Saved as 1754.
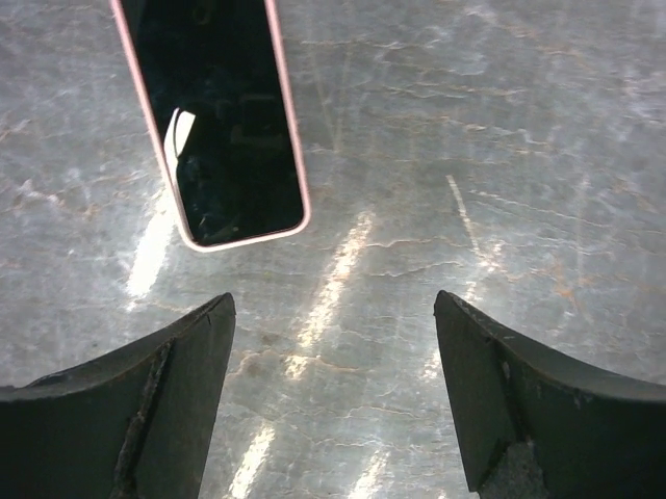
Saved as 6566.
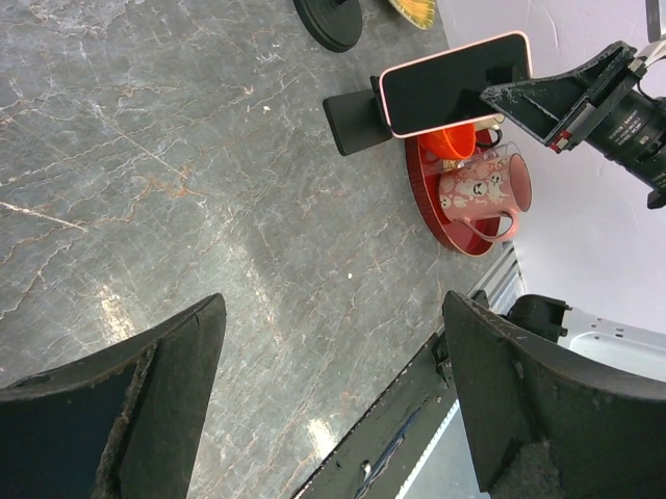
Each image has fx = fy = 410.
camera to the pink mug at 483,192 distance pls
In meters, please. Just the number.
0.584
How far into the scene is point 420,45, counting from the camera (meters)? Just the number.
0.670
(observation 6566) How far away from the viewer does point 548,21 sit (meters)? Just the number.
0.677
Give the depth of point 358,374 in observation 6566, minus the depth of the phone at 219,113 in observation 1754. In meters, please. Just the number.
0.252
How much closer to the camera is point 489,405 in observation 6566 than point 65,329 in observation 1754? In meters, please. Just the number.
0.143
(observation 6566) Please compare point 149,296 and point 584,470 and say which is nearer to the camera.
point 584,470
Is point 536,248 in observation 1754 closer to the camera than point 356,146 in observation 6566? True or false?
true
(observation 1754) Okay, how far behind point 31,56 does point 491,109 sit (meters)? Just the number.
0.050
